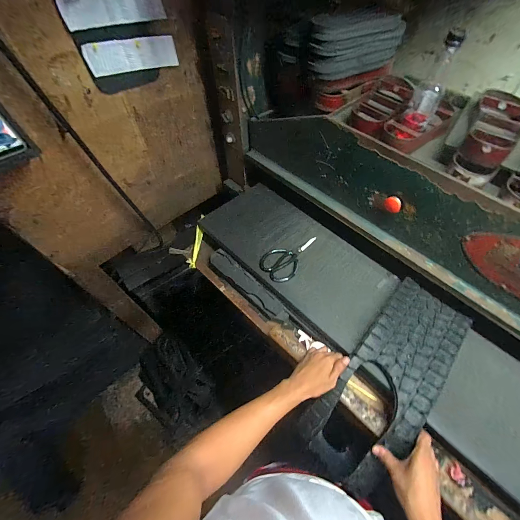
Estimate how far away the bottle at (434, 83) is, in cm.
52.3
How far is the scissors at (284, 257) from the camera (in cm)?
75.8
